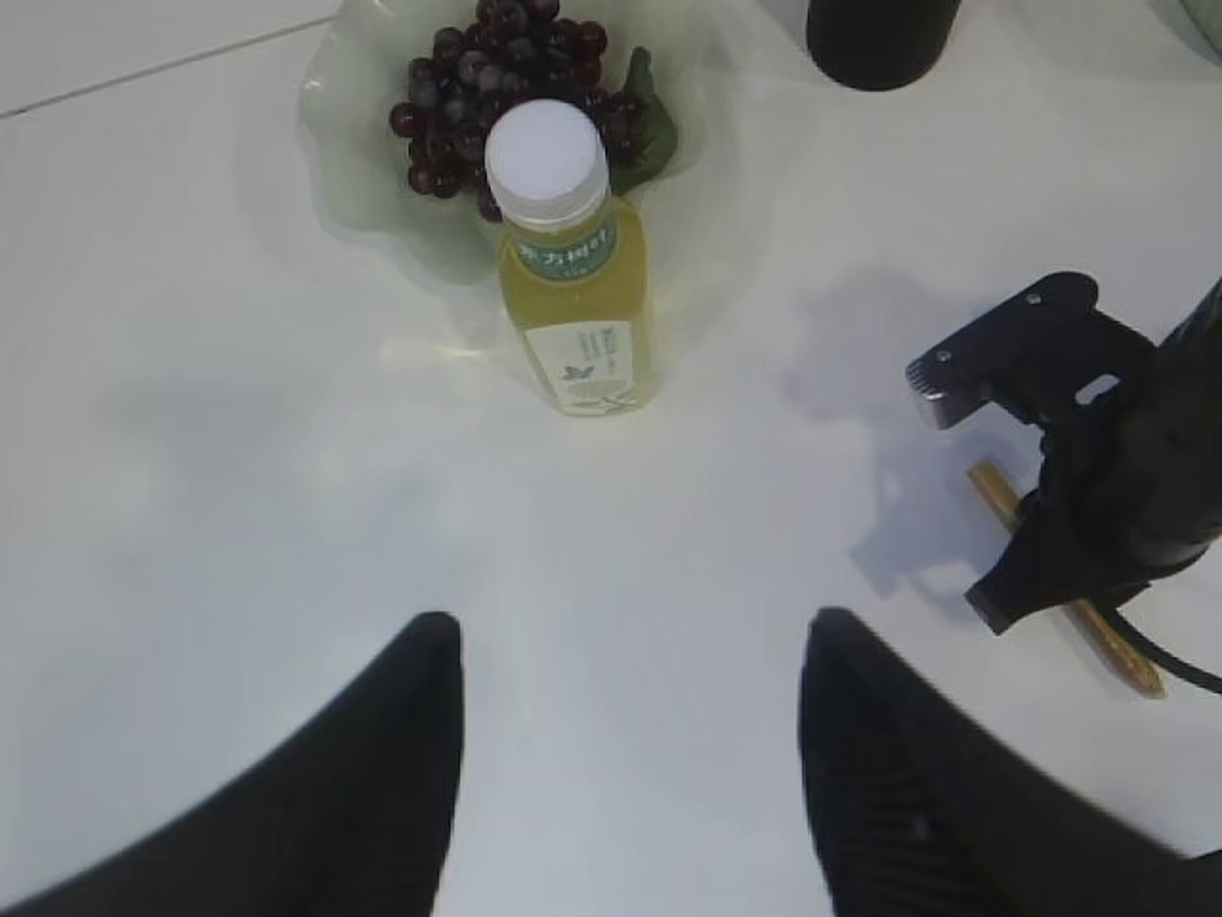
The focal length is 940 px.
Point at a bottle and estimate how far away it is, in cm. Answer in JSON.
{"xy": [575, 262], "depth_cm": 34.6}
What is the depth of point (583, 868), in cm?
43.4
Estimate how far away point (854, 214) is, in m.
0.518
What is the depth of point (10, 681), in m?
0.482
